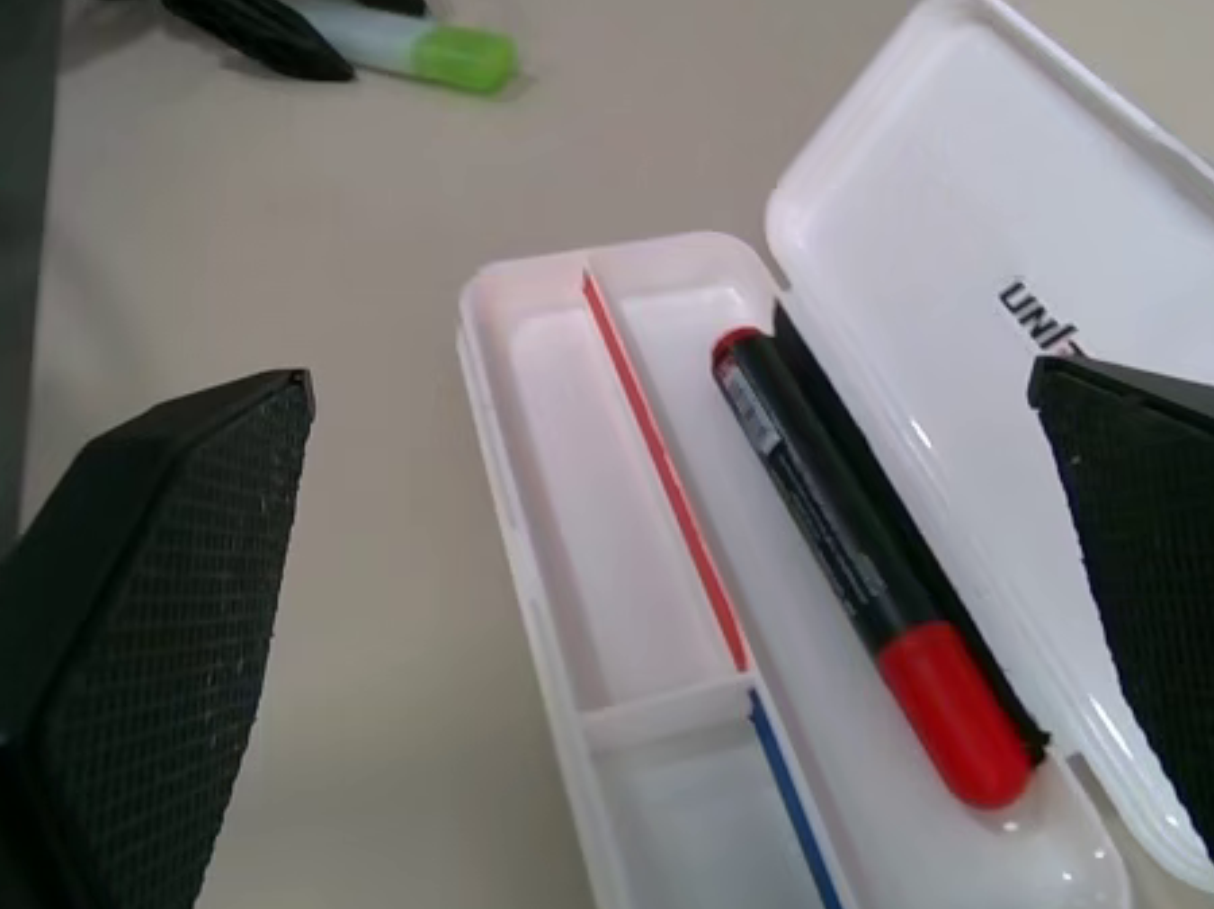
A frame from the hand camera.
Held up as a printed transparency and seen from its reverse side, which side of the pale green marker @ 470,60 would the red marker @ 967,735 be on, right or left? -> left
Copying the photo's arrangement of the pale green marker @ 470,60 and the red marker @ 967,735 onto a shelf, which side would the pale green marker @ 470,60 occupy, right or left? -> left
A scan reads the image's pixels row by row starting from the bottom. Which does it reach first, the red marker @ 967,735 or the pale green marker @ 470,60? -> the red marker
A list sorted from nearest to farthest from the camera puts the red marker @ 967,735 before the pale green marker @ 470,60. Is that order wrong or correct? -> correct
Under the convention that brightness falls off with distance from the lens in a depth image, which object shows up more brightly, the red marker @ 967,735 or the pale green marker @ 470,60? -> the red marker
